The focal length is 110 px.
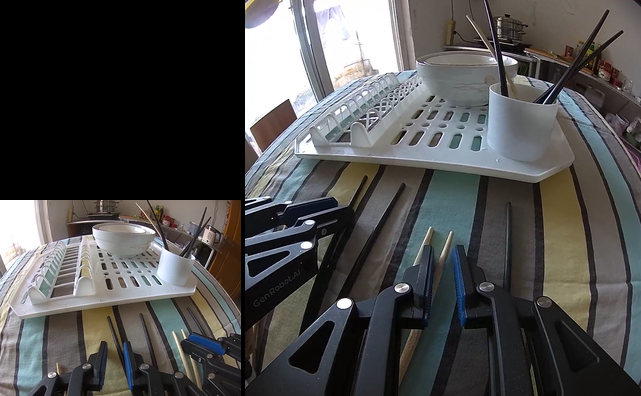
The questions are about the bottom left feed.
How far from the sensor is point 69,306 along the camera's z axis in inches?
5.73

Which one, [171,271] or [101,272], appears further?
[101,272]

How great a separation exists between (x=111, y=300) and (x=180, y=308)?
0.391ft

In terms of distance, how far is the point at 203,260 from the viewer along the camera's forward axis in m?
1.162

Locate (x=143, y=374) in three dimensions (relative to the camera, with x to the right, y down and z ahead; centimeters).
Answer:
(1.8, 5.4, 6.7)

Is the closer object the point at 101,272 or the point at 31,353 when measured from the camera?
the point at 31,353

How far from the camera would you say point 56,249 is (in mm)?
280

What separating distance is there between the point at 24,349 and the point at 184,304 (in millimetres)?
270

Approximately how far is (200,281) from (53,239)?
1.393 meters

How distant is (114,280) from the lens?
20.0cm

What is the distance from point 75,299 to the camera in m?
0.157

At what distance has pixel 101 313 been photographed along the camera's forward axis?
0.156 meters

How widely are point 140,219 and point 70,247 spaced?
3.254 ft

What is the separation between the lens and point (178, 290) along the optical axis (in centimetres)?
18.9

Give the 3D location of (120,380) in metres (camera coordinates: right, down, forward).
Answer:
(0.001, 0.085, 0.096)

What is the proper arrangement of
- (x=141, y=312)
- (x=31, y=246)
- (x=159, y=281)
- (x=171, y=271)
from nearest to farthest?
(x=141, y=312) < (x=171, y=271) < (x=159, y=281) < (x=31, y=246)

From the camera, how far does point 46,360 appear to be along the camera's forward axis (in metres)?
0.099

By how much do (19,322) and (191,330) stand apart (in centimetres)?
28.0

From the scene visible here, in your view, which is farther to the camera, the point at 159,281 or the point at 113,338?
the point at 159,281

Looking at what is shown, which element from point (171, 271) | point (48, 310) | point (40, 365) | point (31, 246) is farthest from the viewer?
point (31, 246)

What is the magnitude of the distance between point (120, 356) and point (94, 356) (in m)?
0.038

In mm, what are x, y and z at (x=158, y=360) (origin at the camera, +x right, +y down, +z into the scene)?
(45, 72, 114)

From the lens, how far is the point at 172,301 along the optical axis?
7.33 inches
